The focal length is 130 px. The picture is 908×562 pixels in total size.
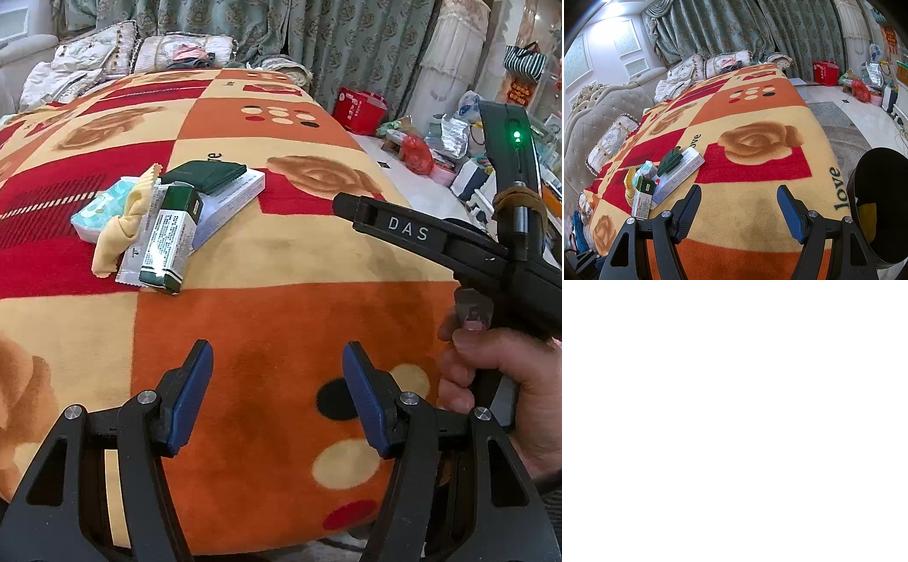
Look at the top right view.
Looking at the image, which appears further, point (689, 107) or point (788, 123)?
point (689, 107)

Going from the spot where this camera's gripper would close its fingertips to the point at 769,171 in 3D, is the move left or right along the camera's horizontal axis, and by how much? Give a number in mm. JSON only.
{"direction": "right", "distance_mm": 41}

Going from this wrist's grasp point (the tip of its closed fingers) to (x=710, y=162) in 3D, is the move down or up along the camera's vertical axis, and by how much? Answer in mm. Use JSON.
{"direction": "up", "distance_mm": 22}

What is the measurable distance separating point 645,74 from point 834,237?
2.322m

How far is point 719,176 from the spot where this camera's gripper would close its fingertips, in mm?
61

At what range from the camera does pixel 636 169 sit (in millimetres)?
281

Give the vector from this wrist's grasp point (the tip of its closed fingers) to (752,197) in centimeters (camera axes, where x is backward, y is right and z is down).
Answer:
(-1.7, 1.7, 1.4)

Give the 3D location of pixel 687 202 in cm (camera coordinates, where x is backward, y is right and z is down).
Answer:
(-9.1, -3.7, 3.7)

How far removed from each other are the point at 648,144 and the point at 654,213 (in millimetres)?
293

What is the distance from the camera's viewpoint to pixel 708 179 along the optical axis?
187 millimetres

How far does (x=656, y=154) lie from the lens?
0.301 metres

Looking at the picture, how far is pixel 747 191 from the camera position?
154 millimetres

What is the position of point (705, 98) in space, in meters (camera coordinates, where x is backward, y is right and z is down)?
(-0.508, -0.130, -0.229)

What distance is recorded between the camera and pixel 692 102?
52.1cm

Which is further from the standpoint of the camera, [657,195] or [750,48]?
[750,48]

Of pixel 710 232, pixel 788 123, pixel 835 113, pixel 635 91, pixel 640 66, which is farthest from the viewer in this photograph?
pixel 640 66

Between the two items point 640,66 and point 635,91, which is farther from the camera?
point 640,66

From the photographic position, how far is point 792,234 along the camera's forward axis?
0.071 m

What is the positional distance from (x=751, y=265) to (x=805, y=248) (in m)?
0.076

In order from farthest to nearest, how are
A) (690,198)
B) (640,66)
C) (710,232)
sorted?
(640,66)
(710,232)
(690,198)

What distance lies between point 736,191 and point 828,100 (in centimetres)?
154.0

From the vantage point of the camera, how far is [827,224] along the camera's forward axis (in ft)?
0.204

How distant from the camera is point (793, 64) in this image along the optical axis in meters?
1.513

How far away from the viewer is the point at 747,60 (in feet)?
4.179

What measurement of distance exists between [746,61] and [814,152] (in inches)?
60.30

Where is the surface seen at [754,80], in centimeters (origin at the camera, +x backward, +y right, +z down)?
(-51.1, 7.6, -31.9)

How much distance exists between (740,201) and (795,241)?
77mm
